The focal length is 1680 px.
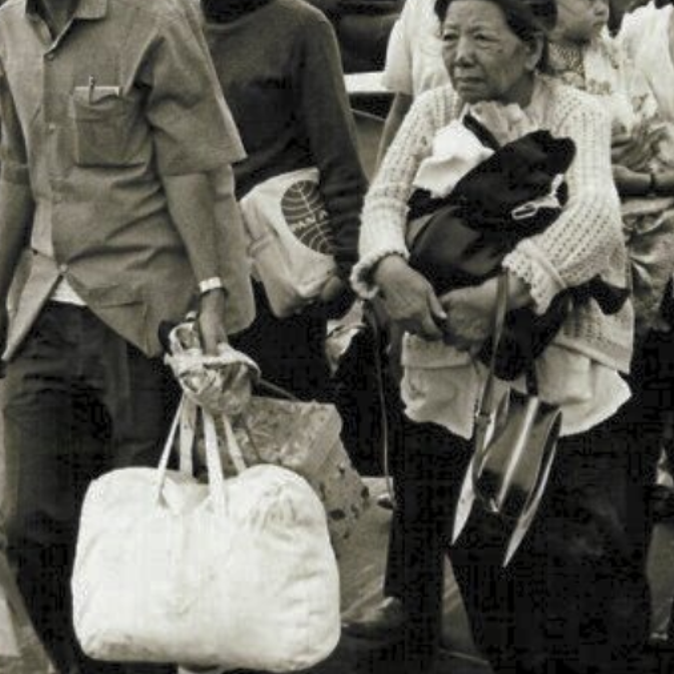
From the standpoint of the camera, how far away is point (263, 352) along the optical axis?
428 centimetres

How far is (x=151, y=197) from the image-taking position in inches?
138

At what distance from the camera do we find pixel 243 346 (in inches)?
169

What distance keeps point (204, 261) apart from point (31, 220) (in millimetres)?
481

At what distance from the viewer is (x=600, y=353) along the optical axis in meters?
3.41

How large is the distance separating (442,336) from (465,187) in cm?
30

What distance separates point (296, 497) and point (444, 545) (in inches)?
35.1

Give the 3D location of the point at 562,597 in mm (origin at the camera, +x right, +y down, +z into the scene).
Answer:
(449, 517, 3362)

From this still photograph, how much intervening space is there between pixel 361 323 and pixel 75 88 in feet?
3.56

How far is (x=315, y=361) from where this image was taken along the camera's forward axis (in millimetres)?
4366

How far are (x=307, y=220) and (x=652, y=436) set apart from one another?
3.20ft

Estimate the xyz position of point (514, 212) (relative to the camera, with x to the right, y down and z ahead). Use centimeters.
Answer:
(35, -24, 326)

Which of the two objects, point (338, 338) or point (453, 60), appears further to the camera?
point (338, 338)

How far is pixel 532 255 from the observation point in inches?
127

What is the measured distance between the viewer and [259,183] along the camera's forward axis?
414cm

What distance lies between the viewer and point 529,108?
343 centimetres

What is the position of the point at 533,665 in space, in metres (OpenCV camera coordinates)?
(0.40, 0.66, 3.41)

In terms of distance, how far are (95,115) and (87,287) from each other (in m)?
0.35

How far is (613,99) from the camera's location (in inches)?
147

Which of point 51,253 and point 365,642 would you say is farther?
point 365,642

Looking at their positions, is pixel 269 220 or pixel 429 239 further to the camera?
pixel 269 220
